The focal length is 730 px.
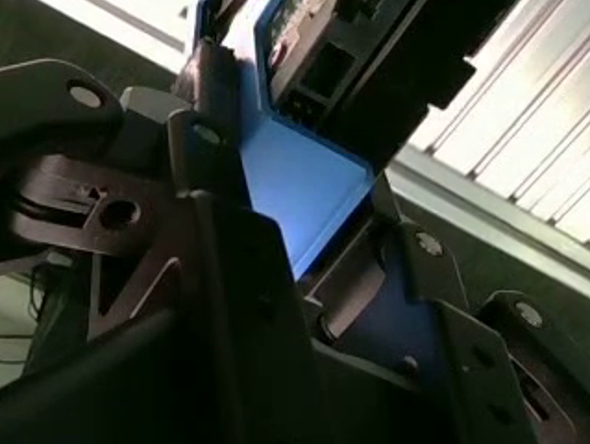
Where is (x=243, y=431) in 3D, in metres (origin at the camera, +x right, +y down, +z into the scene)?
(-0.005, 0.019, 0.068)

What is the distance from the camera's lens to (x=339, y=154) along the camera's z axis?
13.0 centimetres

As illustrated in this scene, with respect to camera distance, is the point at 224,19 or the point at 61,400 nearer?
the point at 61,400

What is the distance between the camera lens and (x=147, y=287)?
0.320ft

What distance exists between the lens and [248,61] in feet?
0.487

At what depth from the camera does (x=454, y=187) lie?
549 mm

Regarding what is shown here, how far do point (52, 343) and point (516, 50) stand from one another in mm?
1023

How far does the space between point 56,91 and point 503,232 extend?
51.1 centimetres

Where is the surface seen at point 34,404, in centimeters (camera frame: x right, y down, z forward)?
(-2.4, 1.7, 6.6)

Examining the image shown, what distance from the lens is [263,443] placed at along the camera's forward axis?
2.70 inches

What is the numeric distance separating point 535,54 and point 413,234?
15.94 inches

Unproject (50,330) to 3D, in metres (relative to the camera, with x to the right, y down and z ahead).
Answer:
(-0.441, 0.196, 1.299)

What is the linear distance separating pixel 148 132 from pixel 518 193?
0.481 m

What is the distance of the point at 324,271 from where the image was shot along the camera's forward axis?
14.1 centimetres

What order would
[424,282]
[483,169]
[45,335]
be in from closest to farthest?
[424,282] → [483,169] → [45,335]

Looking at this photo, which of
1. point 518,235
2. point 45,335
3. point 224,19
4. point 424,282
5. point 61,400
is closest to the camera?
point 61,400

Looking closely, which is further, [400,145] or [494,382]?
[400,145]

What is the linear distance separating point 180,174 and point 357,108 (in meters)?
0.040

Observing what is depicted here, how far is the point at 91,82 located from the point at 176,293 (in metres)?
0.039

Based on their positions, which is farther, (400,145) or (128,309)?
(400,145)

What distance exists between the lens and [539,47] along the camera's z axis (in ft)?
1.614

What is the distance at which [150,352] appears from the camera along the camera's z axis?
0.258ft

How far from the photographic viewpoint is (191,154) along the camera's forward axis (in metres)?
0.108
